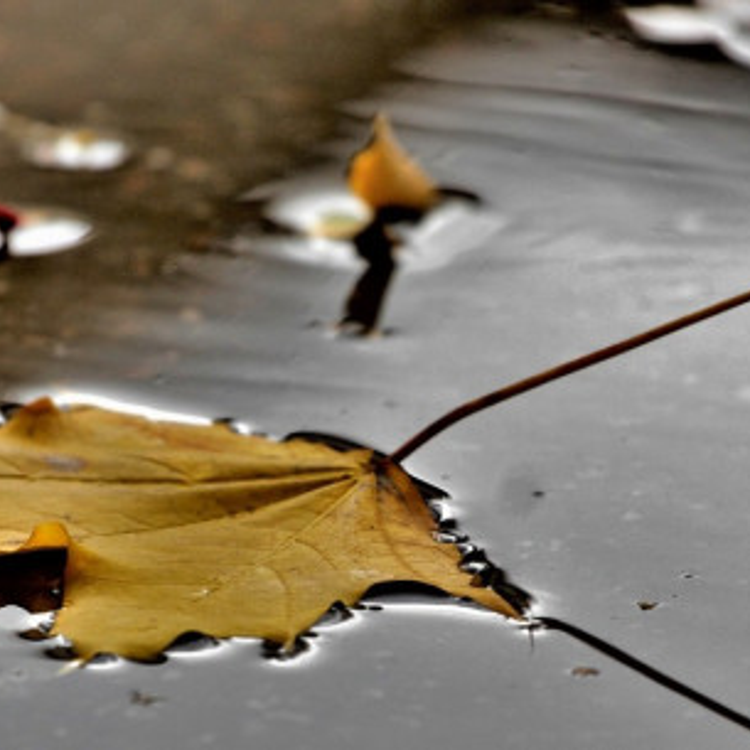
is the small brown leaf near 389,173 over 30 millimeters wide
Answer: No
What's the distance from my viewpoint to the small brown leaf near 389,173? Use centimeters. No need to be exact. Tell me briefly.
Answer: The small brown leaf near 389,173 is at a depth of 45 centimeters.
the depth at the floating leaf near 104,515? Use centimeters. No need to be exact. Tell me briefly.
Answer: The range from the camera to the floating leaf near 104,515 is 35 centimeters.
